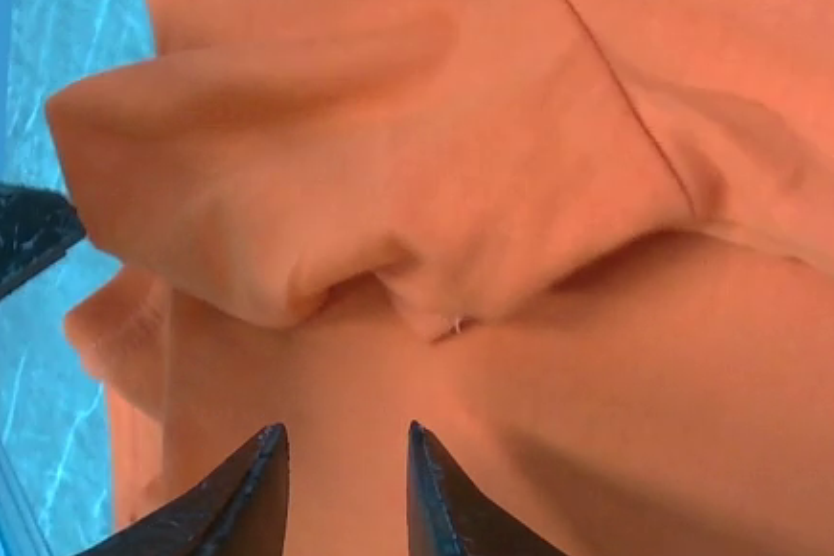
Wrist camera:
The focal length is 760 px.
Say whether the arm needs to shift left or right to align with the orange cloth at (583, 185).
Right.
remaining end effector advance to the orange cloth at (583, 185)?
Roughly 17 millimeters.
